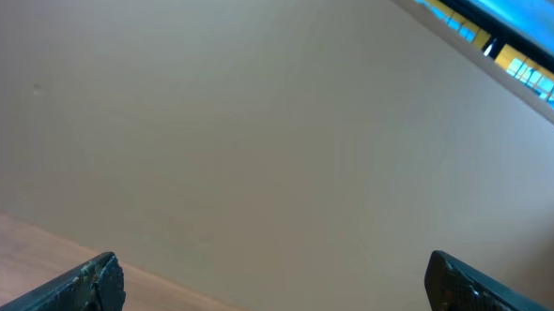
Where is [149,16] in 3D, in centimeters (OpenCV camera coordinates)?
(-24.1, -26.4, 57.5)

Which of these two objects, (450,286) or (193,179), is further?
(193,179)

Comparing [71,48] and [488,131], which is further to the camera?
[488,131]

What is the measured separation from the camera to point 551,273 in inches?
31.26

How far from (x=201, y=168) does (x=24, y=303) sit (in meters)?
0.57

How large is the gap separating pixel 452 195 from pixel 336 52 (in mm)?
433

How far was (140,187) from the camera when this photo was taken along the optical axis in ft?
1.99

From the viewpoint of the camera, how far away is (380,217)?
69.6cm

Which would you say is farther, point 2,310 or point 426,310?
point 426,310

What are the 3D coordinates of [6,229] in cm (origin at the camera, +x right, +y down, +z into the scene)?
(-48.4, 13.4, 53.3)

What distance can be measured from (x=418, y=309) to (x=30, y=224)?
0.87 metres

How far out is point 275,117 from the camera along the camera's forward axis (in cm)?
63.4

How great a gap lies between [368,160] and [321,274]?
0.918 feet

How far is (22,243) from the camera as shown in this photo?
521mm

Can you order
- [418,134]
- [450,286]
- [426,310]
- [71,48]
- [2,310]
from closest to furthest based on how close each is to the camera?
[2,310], [450,286], [71,48], [418,134], [426,310]

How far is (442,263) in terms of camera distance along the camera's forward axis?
8.6cm

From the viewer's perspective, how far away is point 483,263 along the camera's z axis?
0.76m

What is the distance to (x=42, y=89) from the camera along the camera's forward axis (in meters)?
0.56

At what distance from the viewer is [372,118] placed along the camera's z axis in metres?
0.67

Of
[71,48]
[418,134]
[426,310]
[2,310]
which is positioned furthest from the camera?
[426,310]

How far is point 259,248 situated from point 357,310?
28.6 centimetres

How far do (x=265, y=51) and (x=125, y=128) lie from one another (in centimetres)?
31.5

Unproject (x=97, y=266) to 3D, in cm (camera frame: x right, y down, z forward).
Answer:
(-5.0, 3.1, 8.3)
